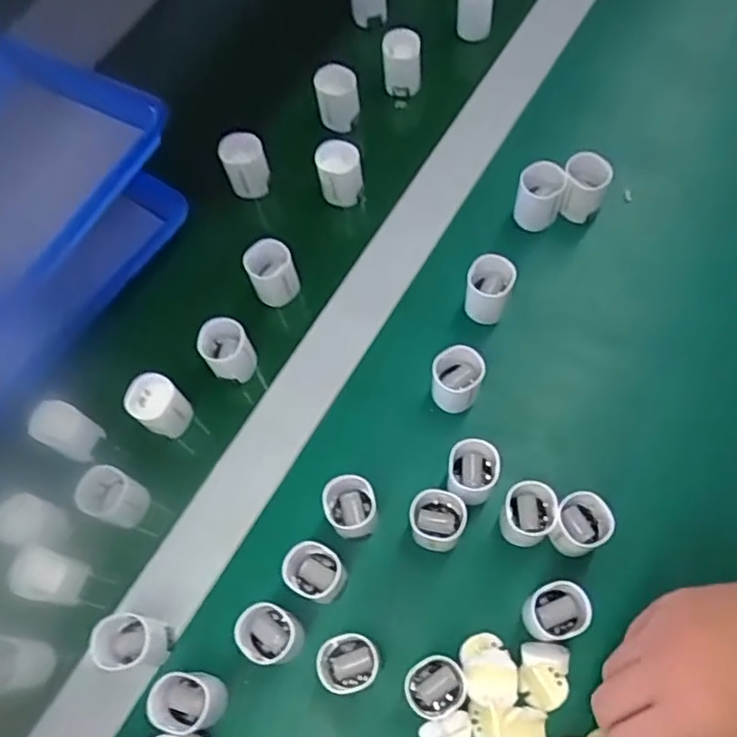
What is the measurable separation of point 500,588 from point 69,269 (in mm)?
422

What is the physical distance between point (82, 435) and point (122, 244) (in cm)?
17.1

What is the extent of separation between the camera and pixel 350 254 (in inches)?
21.38

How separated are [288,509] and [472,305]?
180mm

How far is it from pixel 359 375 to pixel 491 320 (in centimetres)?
9.7

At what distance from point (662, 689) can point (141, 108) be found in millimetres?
503

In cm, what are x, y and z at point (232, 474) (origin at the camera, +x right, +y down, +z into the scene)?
(-8.9, 7.2, 42.5)

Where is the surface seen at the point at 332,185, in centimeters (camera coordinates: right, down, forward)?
(-2.5, -12.8, 48.2)

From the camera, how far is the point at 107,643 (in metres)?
0.34

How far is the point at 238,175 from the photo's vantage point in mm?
491

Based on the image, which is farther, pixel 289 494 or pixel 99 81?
pixel 99 81

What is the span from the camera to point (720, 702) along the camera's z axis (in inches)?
9.78

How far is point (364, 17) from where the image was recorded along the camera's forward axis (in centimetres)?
56.9

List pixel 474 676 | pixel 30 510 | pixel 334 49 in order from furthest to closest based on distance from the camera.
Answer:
pixel 334 49 → pixel 30 510 → pixel 474 676

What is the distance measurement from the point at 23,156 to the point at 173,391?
0.26m

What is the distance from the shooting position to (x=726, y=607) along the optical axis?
27.5 cm

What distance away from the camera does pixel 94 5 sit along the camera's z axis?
131.9 cm

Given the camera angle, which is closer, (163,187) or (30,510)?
(30,510)

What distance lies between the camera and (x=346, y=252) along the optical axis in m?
0.54

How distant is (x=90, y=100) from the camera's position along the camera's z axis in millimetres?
517

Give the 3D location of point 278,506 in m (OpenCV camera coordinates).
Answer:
(-0.054, 0.084, 0.384)

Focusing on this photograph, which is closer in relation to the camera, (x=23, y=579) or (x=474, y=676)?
(x=474, y=676)

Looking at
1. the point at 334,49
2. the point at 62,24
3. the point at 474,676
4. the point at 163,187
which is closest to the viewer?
the point at 474,676
